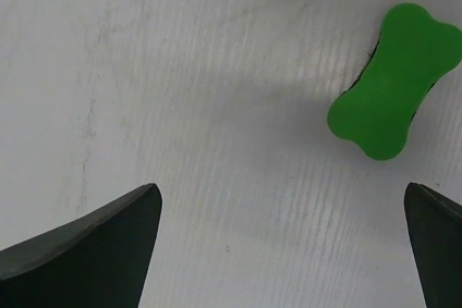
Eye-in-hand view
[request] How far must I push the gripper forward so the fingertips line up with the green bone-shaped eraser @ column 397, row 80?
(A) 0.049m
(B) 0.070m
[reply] B
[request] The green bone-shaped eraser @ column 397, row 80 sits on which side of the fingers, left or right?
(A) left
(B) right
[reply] B
